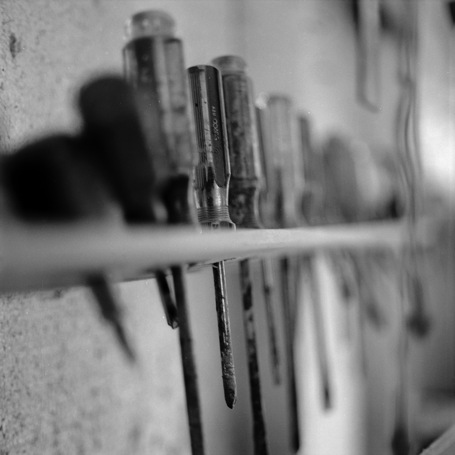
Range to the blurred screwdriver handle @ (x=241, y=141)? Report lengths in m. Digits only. 0.388
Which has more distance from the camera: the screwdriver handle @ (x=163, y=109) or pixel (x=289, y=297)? pixel (x=289, y=297)
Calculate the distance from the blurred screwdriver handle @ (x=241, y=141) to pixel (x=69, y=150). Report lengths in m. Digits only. 0.097
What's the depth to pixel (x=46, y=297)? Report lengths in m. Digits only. 0.366
